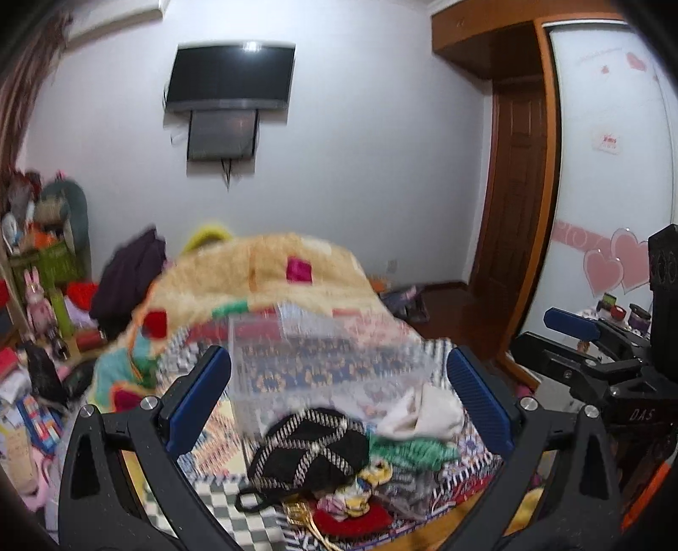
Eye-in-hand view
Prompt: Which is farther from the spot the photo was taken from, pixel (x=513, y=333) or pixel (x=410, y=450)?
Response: Of pixel (x=513, y=333) and pixel (x=410, y=450), the more remote from the camera is pixel (x=513, y=333).

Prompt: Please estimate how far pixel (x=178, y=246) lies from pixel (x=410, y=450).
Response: The straight-line distance between pixel (x=178, y=246) and pixel (x=410, y=450) is 63.8 in.

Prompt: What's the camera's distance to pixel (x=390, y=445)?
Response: The depth of pixel (x=390, y=445) is 8.4 in.

